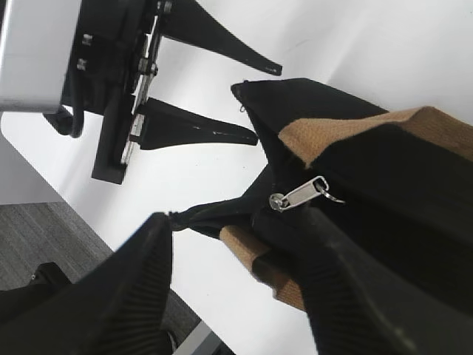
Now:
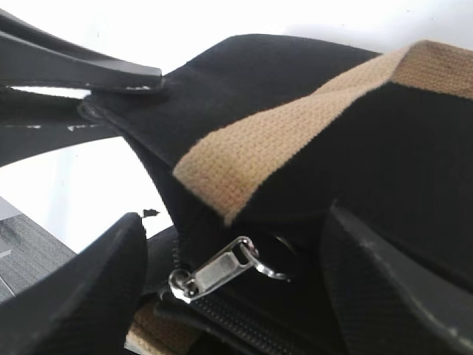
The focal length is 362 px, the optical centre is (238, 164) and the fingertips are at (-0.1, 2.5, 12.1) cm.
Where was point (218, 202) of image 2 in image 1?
[303, 153]
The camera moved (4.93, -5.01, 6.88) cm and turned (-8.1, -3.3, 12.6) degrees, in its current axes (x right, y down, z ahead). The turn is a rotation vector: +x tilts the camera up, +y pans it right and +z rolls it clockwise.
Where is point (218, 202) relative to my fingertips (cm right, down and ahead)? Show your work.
Match in image 1: (303, 153)
Lens distortion: small
Without the rotation = (303, 153) rotated by (8.1, 3.3, -12.6) degrees = (316, 84)
Disparity in y = 84 - 202 = -118 px
Pixels from centre = 84 - 164 = -80 px
Depth = (focal length * move down - pixels from centre * move ahead) / disparity = (362 * (-5.01) - (-80) * 6.88) / (-118) = (-1813.62 - (-550.4)) / (-118) = -1263.22 / (-118) = 10.7 cm
Right of the camera = (x - centre x) * depth / focal length = (218 - 238) * 10.7 / 362 = -0.6 cm
Down from the camera = (y - centre y) * depth / focal length = (202 - 164) * 10.7 / 362 = 1.1 cm
From the fingertips = (right, down, depth) - fingertips = (-0.6, 1.1, 10.7) - (-0.1, 2.5, 12.1) = (-0.5, -1.4, -1.4) cm
Between the fingers? no
